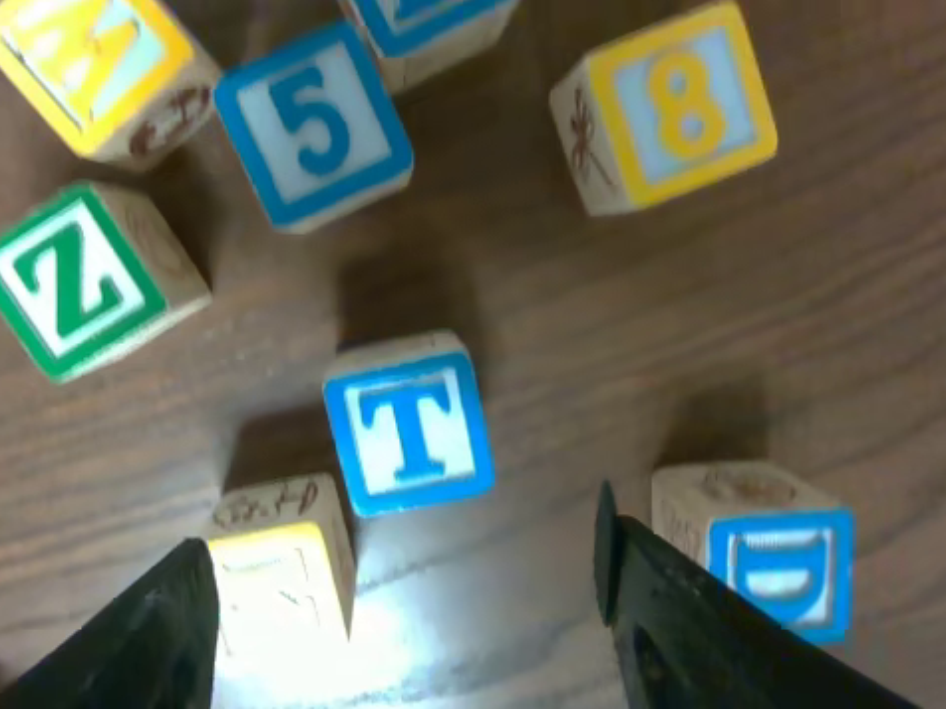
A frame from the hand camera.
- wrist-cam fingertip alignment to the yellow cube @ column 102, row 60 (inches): 2 left, then 3 up
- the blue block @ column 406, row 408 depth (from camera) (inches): 5
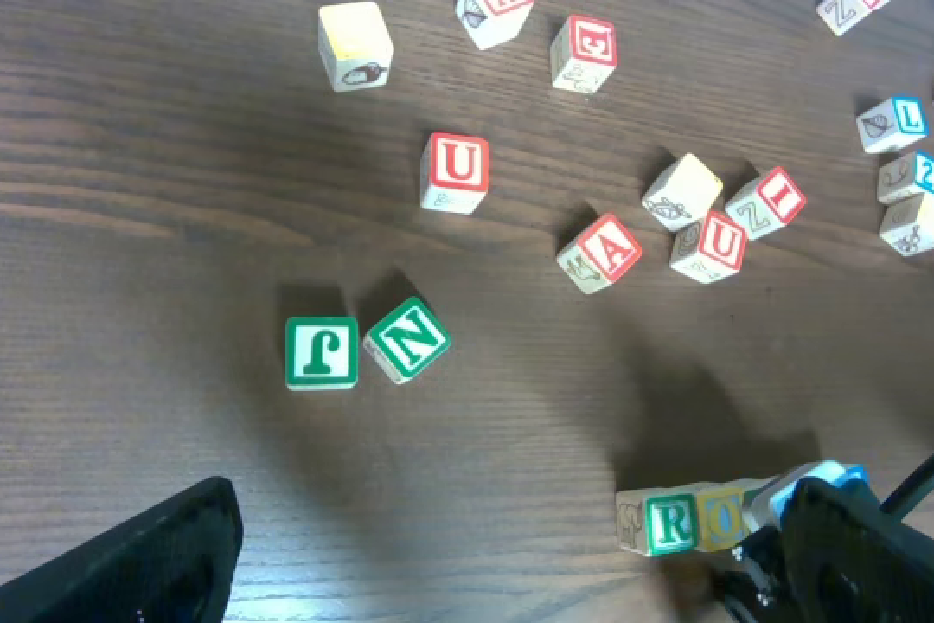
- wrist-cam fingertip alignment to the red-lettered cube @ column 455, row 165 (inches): 1 left, then 1 up
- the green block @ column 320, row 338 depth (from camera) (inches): 10
